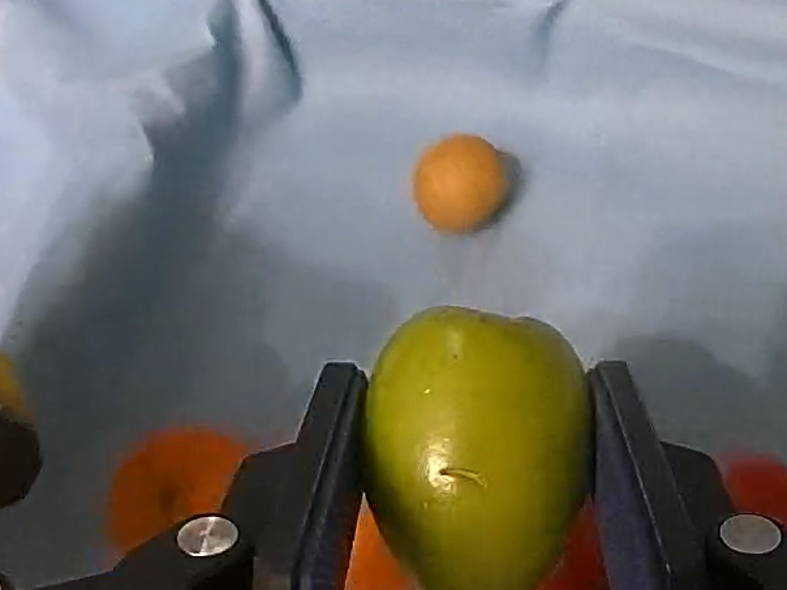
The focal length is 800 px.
Assess: is the small orange fruit at column 463, row 175 narrow enough for a finger spread of 14 mm? (Y/N)
Answer: N
If the gripper picked up the green fruit at column 477, row 404, would it bring it closer to the camera or farther from the camera to place it at the small orange fruit at column 463, row 175?
Answer: farther
Toward the green fruit at column 477, row 404, does the small orange fruit at column 463, row 175 need to move up or down in the image?
Answer: down
